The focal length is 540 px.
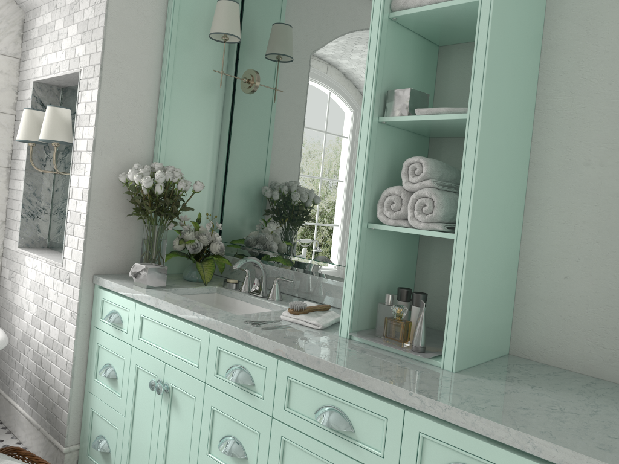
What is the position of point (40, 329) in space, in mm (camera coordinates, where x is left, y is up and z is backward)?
(1600, -714, -3183)

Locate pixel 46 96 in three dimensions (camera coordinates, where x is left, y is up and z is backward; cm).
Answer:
(173, 74, -354)

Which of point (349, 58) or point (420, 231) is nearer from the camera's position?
point (420, 231)

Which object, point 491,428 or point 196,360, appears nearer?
point 491,428

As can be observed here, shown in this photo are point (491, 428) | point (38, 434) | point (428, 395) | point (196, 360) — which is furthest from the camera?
point (38, 434)

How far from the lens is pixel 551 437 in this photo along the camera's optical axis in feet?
4.28

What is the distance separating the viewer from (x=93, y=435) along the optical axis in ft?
9.29

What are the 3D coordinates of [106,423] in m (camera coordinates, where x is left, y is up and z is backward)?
(1.04, -1.10, -2.75)

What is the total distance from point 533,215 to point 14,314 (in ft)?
10.5

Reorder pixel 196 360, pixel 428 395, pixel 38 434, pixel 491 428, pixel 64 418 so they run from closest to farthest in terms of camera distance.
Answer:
pixel 491 428
pixel 428 395
pixel 196 360
pixel 64 418
pixel 38 434

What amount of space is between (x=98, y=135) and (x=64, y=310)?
98cm

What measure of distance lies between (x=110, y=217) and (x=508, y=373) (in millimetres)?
2164

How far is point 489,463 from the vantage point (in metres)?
1.38

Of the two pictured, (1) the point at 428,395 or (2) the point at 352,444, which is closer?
(1) the point at 428,395

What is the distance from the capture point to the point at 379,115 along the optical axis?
6.87 feet

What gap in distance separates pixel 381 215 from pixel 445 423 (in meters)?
0.80

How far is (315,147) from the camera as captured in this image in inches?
112

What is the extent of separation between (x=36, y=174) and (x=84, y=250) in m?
1.00

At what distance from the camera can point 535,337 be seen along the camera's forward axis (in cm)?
202

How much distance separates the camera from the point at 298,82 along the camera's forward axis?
2.95m

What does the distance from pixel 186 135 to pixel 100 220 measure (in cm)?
70

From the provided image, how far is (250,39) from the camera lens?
3250 mm

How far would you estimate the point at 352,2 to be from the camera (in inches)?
107
